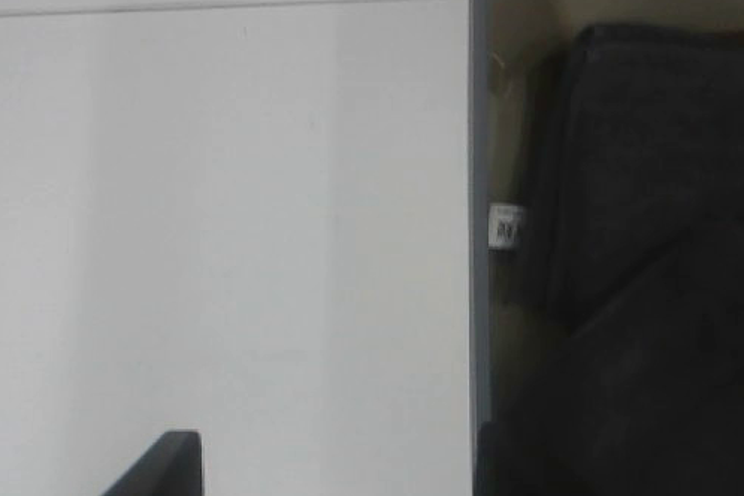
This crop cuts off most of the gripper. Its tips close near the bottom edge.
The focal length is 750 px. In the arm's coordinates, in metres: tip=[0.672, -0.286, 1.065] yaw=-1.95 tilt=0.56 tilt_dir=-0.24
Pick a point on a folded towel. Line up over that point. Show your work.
Folded towel: pixel (668, 181)
Spot straight below the gripper: (364, 446)
Gap right in the image ≈ 0.167 m
Gap up in the image ≈ 0.144 m
Image right, in the arm's axes = (cos(yaw), sin(yaw)) = (cos(-1.95), sin(-1.95)) = (-0.370, -0.929)
Image up, in the arm's axes = (-sin(yaw), cos(yaw)) = (0.929, -0.370)
Move = gap right × image right + gap up × image up = 0.167 × (-0.370, -0.929) + 0.144 × (0.929, -0.370) = (0.072, -0.208) m
Goal = tip + move = (0.672, -0.286) + (0.072, -0.208) = (0.744, -0.494) m
Length of the move = √(0.072² + (-0.208)²) = 0.220 m
Lined up before the move (within 0.02 m)? 0.220 ≥ 0.02, so no
